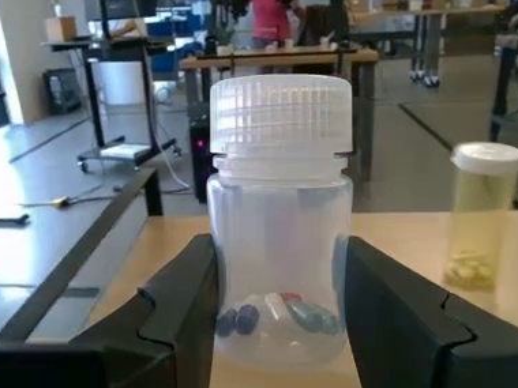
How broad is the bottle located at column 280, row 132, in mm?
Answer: To fit around the bottle located at column 280, row 132, the fingers should spread 30 mm.
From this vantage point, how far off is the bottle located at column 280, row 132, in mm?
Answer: In this image, the depth of the bottle located at column 280, row 132 is roughly 91 mm.
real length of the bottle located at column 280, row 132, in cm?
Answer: In the real world, the longest dimension of the bottle located at column 280, row 132 is about 6 cm.
